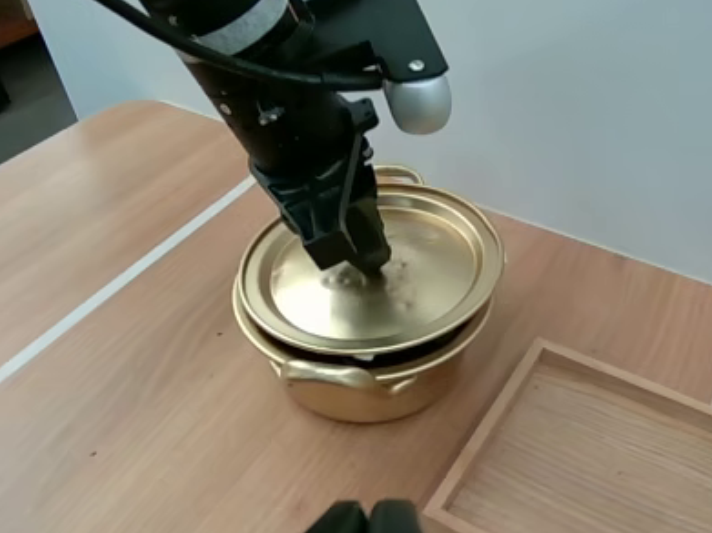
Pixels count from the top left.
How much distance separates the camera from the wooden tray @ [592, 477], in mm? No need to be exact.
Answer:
402 millimeters
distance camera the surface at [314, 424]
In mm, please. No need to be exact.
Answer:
460 millimeters
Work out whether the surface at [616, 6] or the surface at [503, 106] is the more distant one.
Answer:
the surface at [503, 106]
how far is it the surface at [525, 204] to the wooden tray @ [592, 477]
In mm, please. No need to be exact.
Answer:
271 millimeters
